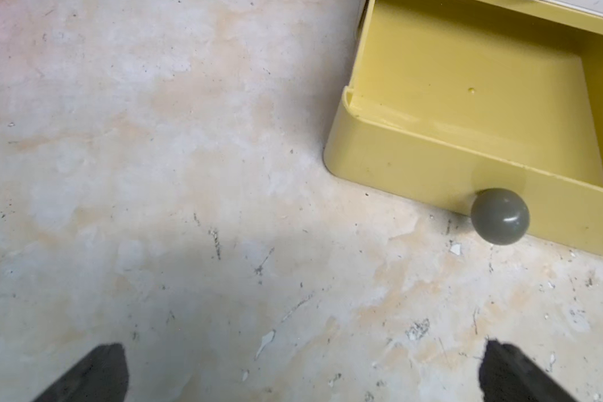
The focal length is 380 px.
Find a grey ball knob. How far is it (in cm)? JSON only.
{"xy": [498, 212], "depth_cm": 19.9}
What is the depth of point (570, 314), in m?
0.220
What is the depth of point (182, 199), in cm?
22.1
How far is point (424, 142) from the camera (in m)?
0.195
